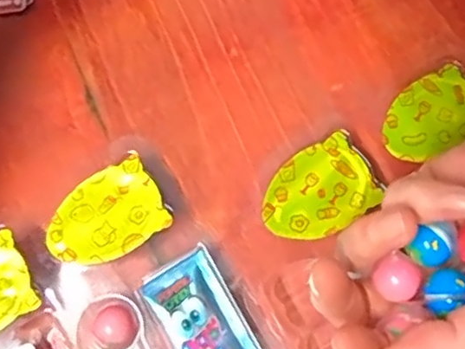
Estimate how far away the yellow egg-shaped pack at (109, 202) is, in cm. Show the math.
Edge pixels: (50, 253), (157, 184)
True span ≈ 5.9 cm
Apparent span = sqrt((157 - 50)^2 + (253 - 184)^2) = 127 px
Focal length ≈ 590 px
Depth = focal length * true span / apparent span = 590 * 5.9 / 127 = 27.4 cm
